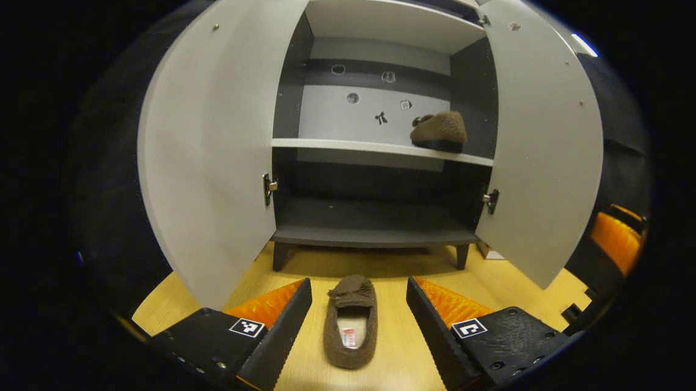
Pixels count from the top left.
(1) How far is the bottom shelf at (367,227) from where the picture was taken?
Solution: 41 centimeters
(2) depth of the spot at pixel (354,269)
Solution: 42 centimeters
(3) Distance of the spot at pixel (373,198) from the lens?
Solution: 62 centimeters
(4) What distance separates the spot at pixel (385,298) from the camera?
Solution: 33 centimeters
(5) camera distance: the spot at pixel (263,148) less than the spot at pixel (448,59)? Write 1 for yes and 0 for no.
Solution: 1
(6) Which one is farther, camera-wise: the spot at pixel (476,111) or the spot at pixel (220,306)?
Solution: the spot at pixel (476,111)
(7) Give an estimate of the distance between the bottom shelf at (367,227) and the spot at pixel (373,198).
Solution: 22 centimeters
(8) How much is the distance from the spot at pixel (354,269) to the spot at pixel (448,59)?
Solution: 87 centimeters
